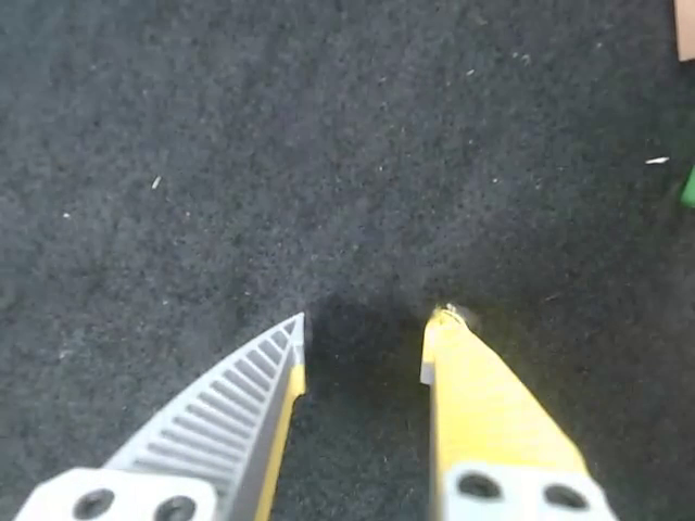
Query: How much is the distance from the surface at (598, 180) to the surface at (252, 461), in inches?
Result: approx 4 in
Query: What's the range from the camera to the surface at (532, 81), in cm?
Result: Around 12 cm.
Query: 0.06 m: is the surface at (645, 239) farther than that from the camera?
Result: Yes.
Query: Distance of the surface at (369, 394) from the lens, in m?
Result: That's 0.14 m.
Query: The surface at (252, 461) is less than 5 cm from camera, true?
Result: No.
